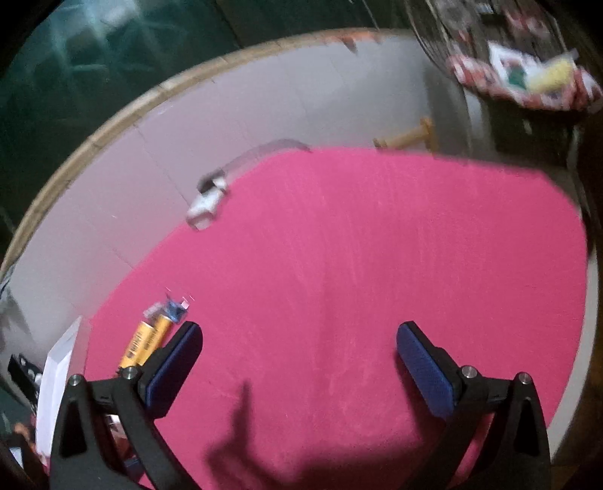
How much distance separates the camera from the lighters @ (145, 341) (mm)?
Approximately 204 millimetres

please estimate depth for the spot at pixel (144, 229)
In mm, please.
Approximately 399 millimetres

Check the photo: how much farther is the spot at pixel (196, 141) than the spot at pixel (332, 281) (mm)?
Approximately 217 millimetres

